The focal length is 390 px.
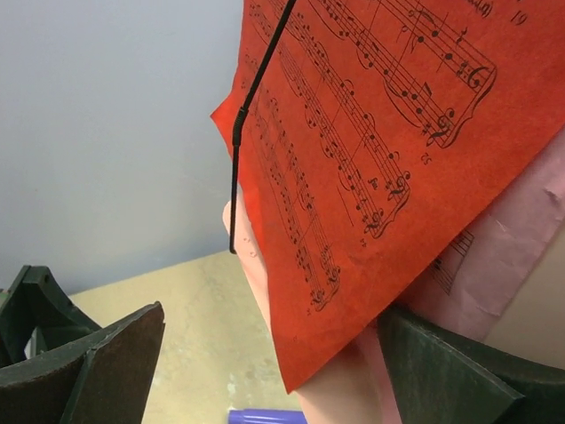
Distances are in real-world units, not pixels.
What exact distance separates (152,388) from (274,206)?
1.732 feet

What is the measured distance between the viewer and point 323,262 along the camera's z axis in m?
0.156

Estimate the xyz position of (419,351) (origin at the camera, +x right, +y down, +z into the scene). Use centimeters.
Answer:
(3.7, 3.8, 10.5)

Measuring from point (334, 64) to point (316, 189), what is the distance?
0.164 ft

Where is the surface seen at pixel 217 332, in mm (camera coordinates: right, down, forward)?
(-117, 214, 683)

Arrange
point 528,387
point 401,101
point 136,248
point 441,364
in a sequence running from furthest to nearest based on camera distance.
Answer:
point 136,248 > point 401,101 > point 441,364 > point 528,387

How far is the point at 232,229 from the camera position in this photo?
0.252m

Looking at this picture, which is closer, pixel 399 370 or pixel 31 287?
pixel 399 370

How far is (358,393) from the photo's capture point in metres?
0.155

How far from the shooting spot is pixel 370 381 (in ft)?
0.500

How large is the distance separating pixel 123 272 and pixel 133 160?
26.3cm

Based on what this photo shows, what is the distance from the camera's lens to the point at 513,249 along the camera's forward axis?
87 millimetres

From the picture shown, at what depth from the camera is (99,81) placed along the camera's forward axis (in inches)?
21.96

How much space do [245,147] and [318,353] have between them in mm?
147

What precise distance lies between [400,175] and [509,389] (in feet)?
0.211

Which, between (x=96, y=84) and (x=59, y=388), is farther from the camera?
(x=96, y=84)

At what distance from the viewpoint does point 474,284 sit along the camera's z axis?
0.097 m

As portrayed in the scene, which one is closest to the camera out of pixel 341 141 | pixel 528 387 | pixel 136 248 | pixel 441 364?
pixel 528 387

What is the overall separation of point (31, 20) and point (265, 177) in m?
0.461

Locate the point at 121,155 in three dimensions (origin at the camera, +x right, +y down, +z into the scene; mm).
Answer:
(-270, -95, 638)

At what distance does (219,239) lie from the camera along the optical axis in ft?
2.779

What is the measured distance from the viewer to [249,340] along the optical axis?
0.675 meters

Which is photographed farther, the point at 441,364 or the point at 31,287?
the point at 31,287
